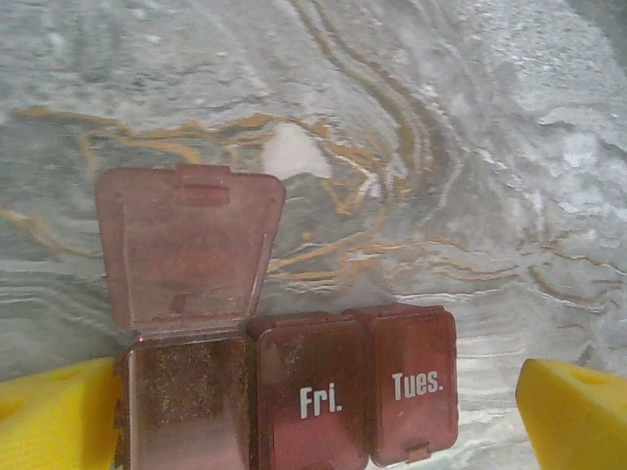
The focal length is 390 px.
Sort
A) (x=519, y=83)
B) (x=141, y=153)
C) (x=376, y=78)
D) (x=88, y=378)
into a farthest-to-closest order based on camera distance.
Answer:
1. (x=519, y=83)
2. (x=376, y=78)
3. (x=141, y=153)
4. (x=88, y=378)

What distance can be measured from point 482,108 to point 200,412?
13.8cm

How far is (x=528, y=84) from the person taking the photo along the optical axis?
15.5 centimetres

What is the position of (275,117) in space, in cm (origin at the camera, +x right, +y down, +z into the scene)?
(-1.1, -3.5, 11.3)

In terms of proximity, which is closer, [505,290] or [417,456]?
[417,456]

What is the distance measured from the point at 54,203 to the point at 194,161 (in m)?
0.03

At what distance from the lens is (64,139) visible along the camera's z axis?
0.305ft

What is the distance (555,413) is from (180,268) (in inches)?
3.18

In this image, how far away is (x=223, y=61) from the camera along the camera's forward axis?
0.11 m

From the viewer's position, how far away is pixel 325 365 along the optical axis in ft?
0.30

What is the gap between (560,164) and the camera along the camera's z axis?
16.1cm

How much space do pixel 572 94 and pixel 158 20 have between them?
167mm

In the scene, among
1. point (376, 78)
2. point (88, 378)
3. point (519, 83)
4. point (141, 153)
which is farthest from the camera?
point (519, 83)

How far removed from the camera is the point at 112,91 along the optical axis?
9.7cm

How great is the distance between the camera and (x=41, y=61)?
9.2cm

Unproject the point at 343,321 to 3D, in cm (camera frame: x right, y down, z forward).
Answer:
(0.7, 2.1, 9.6)

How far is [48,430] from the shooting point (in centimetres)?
6.3

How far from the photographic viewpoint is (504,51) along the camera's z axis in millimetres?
150

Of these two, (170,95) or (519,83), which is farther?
(519,83)

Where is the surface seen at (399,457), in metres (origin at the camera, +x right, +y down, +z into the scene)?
(0.023, 0.058, 0.100)

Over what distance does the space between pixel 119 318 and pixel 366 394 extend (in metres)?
0.06

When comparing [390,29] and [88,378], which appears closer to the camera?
[88,378]

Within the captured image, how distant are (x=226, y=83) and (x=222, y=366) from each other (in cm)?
7.6
